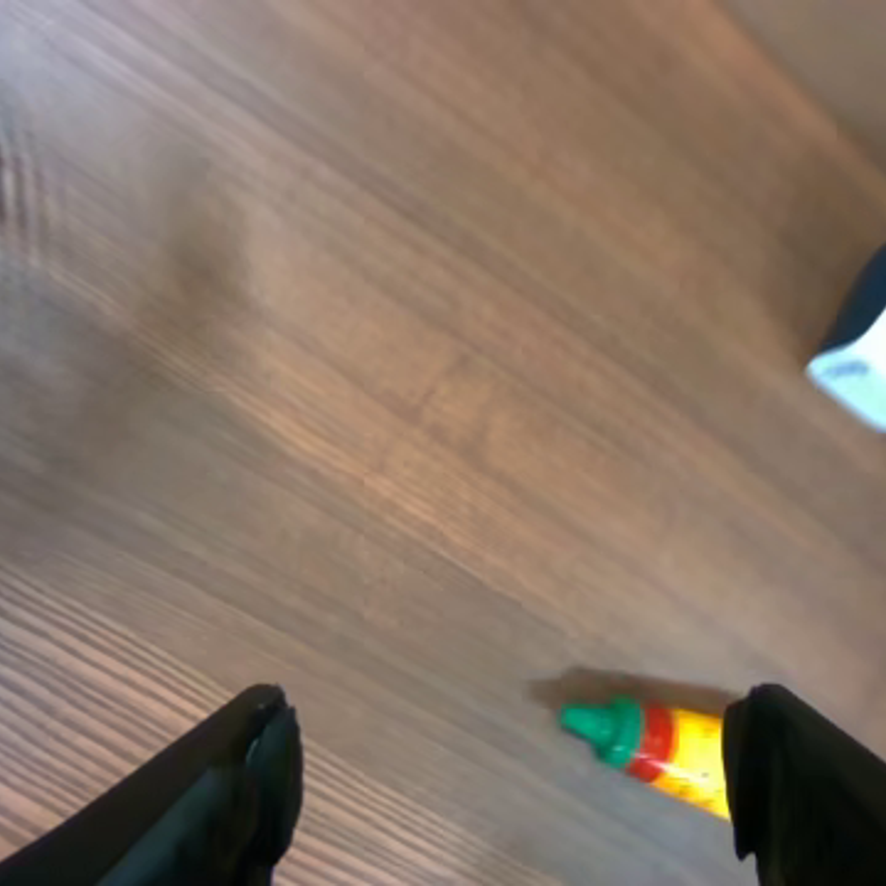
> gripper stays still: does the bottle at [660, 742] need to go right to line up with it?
no
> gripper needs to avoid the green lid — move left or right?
left
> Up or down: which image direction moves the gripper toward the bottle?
down
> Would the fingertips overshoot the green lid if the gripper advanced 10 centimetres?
no
